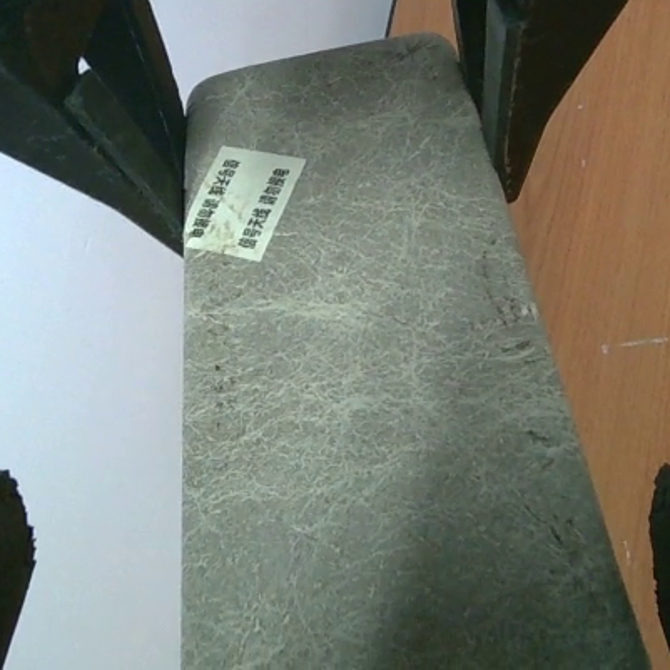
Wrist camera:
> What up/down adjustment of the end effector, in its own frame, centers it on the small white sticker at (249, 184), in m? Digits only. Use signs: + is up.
0.032
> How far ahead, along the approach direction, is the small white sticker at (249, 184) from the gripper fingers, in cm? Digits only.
5.7
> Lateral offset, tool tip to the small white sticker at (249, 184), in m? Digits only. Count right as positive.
-0.018
